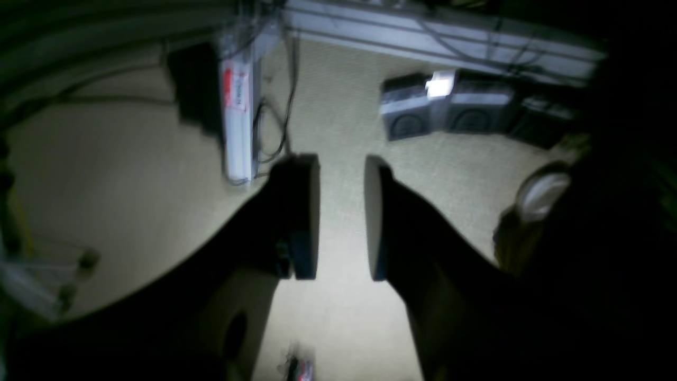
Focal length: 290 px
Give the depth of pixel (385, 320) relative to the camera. Approx. 102.6 centimetres
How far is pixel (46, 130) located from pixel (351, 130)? Approx. 92.9 centimetres
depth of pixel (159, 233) Approx. 101.8 centimetres
